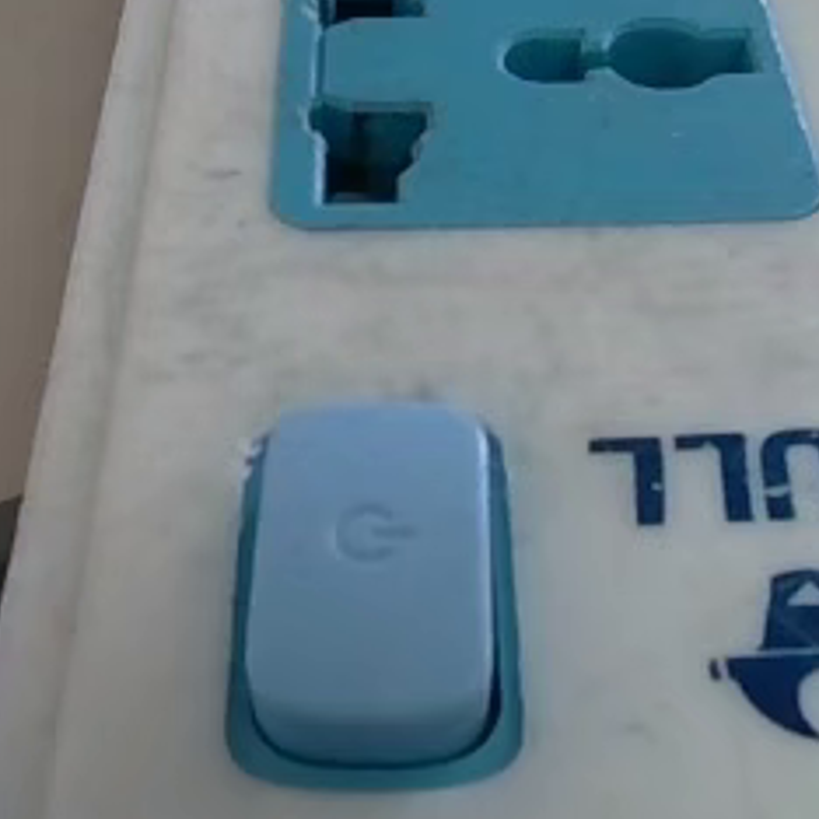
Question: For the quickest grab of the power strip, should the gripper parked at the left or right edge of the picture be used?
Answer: Right.

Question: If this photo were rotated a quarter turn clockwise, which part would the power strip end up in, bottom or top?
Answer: Bottom.

